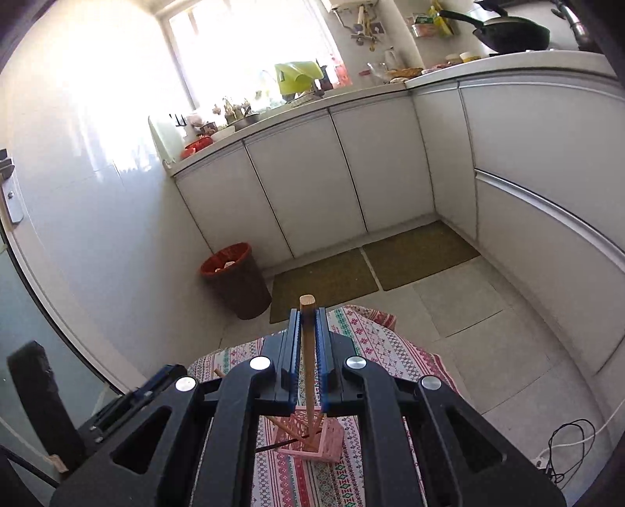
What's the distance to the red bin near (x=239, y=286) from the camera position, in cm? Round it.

Roughly 100 cm

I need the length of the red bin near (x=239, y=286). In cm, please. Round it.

Roughly 37 cm

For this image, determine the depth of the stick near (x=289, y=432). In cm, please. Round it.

Roughly 27 cm

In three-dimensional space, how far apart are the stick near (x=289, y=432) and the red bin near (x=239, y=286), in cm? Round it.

Roughly 78 cm

